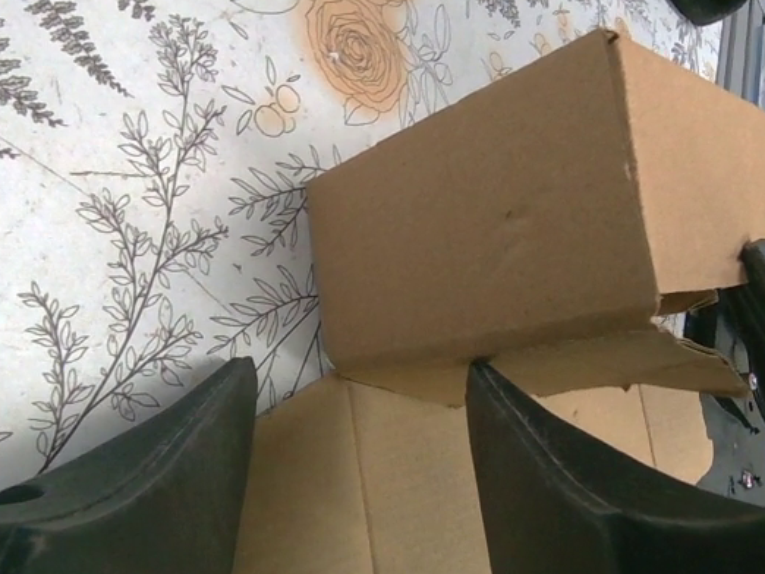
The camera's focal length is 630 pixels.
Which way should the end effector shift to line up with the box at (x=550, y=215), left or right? Right
